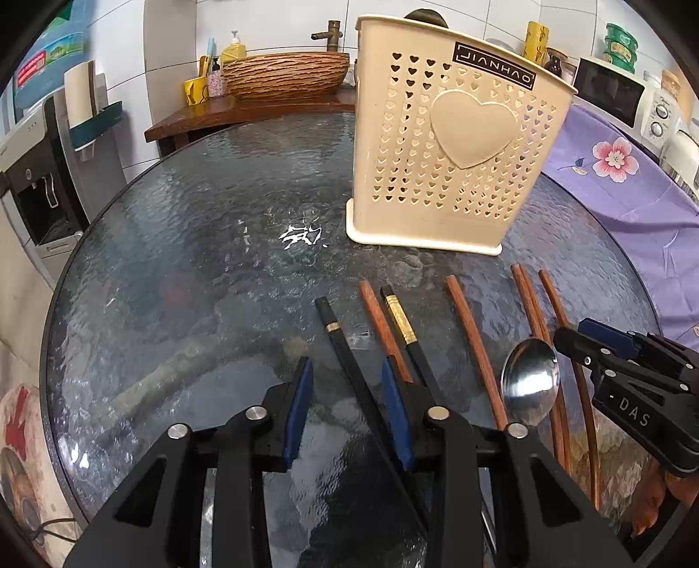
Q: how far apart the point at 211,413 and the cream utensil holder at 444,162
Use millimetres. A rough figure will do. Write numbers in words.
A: One hundred ninety-two millimetres
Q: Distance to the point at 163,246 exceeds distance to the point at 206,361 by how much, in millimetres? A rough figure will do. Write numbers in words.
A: Fifty-six millimetres
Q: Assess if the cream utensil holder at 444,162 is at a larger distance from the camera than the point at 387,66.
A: Yes
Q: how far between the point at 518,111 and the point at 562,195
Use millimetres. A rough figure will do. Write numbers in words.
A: Three hundred eighty-eight millimetres
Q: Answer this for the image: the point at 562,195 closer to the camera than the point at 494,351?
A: No
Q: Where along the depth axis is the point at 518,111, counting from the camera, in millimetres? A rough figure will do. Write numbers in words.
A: One hundred six millimetres
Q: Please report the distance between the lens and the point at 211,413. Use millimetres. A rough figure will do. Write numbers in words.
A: One hundred eleven millimetres
